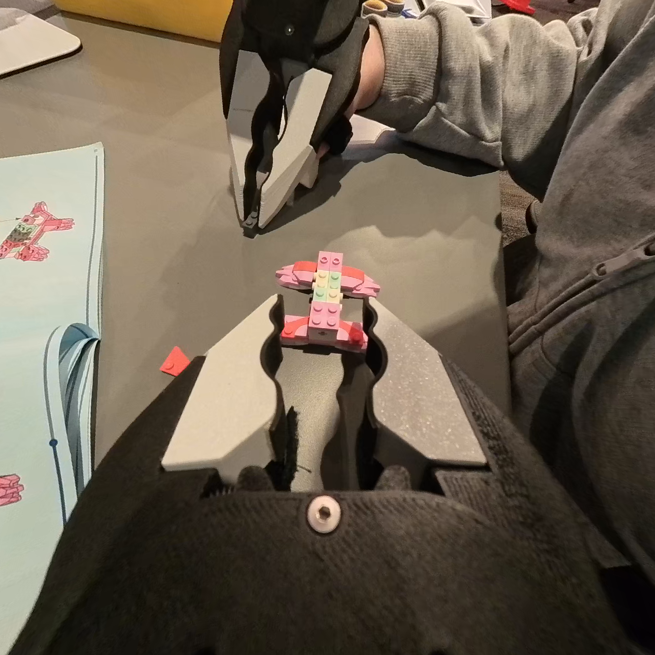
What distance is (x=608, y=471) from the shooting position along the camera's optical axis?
0.121 metres

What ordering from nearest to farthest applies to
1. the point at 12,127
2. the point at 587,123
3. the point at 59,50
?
the point at 587,123 → the point at 12,127 → the point at 59,50

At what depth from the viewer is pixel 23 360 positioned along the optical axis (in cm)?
12.7

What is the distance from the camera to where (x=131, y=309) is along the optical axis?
0.174 meters

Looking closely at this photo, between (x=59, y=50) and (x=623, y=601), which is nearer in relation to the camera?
(x=623, y=601)

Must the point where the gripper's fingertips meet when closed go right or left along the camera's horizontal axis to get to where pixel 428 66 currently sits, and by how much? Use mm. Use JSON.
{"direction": "right", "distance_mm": 83}

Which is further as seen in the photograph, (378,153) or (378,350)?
(378,153)

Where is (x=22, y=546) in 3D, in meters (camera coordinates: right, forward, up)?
(-0.127, 0.115, -0.091)

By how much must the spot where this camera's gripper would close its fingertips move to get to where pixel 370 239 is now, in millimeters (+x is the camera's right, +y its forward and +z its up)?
(34, 62, 53)

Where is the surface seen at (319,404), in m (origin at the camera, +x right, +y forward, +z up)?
(-0.005, 0.155, -0.043)

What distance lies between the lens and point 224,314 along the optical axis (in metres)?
0.176

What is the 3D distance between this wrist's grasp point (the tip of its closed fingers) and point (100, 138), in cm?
27.6

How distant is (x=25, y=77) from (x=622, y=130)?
1.692ft

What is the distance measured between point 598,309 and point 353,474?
0.137 metres

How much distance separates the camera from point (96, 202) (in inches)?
8.37

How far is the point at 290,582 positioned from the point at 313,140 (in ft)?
0.690

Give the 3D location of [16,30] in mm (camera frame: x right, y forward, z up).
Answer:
(-368, 325, 352)

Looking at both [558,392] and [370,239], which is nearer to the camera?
[558,392]

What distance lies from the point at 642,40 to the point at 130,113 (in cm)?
38.4

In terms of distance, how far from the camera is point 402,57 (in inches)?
8.73

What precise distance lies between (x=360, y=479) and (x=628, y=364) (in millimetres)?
126

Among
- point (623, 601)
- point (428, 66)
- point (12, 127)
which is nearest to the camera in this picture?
point (623, 601)

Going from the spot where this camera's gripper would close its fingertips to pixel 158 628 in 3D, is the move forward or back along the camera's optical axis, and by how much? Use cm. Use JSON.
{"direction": "back", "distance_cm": 11.4}

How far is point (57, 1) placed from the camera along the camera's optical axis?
14.06 inches

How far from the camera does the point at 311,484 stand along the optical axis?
0.137 metres

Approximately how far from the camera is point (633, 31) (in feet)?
0.571

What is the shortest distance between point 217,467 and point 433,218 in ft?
0.776
